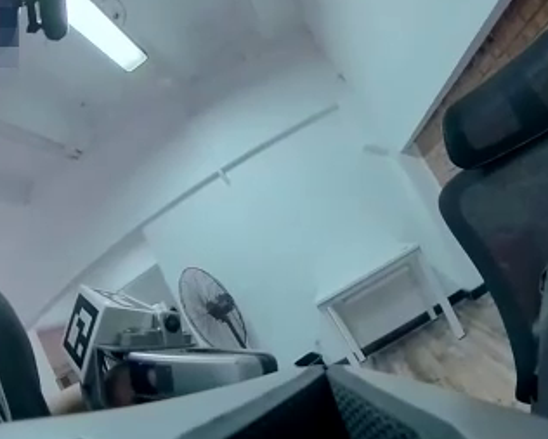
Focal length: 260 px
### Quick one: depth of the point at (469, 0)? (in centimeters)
62.2 centimeters

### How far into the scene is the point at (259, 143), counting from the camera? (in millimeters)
2341 millimeters

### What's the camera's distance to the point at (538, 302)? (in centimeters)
31.3 centimeters

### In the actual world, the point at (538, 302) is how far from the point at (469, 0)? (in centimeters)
103.7 centimeters

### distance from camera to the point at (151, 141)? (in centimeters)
258.5 centimeters

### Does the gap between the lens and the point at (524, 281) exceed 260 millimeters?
Yes

